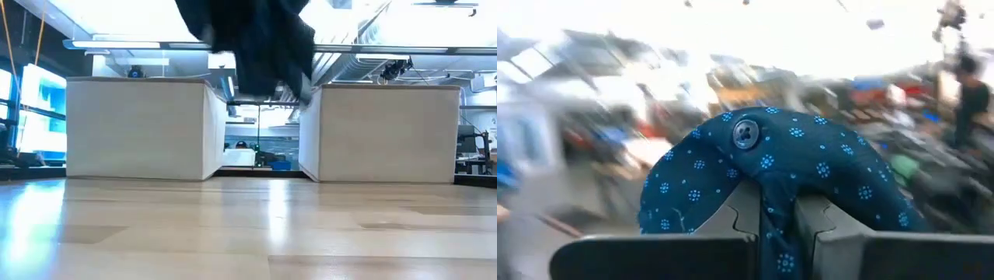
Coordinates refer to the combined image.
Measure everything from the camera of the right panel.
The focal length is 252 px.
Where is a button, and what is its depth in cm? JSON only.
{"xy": [745, 134], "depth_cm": 10.1}
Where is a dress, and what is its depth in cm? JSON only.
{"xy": [777, 197], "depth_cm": 8.6}
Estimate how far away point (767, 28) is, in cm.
373.0
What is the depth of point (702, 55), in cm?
366.5
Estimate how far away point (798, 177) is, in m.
0.09
